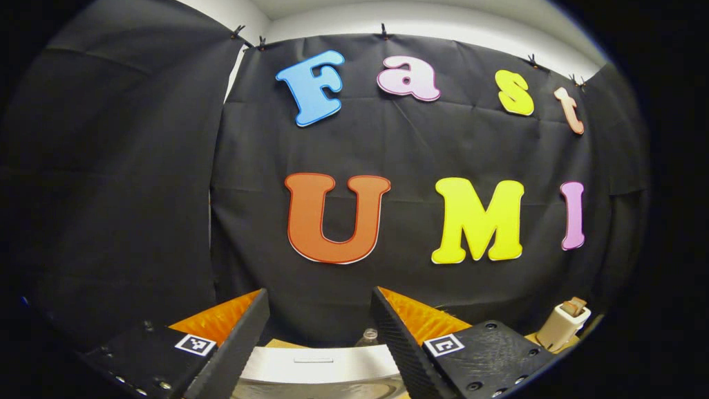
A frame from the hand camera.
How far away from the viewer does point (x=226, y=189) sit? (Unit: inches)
I'd estimate 23.5 inches.
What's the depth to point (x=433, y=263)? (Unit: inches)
Maybe 23.9 inches.
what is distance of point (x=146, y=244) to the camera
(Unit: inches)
15.2 inches or so.
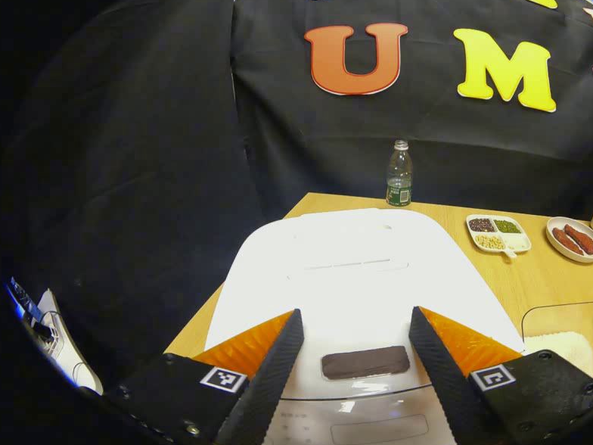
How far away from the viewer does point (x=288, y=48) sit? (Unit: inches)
I'd estimate 22.0 inches.
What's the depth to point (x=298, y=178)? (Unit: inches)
Maybe 31.4 inches.
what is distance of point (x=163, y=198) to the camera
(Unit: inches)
25.7 inches or so.
